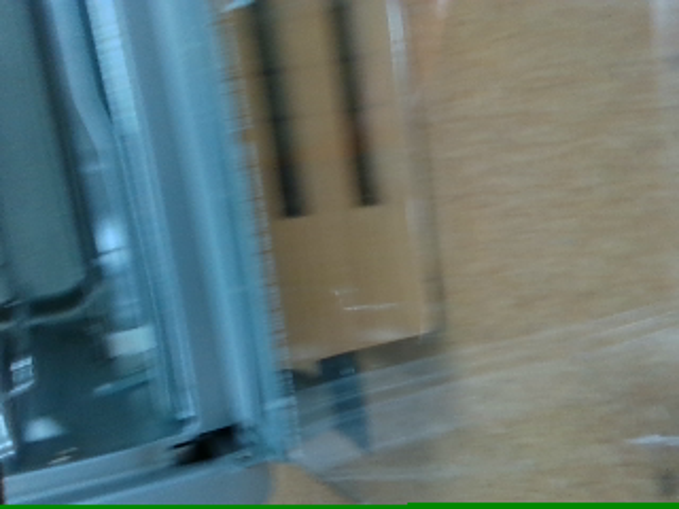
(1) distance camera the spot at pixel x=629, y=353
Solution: 145 millimetres
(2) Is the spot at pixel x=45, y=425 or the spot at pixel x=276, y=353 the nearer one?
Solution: the spot at pixel x=276, y=353
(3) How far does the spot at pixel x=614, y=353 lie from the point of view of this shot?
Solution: 149 millimetres
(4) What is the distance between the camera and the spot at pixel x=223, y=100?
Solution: 160 millimetres
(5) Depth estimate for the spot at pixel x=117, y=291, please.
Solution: 282 millimetres
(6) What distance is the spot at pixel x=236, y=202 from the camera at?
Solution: 165 millimetres
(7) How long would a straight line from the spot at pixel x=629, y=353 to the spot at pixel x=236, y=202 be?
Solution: 99 millimetres
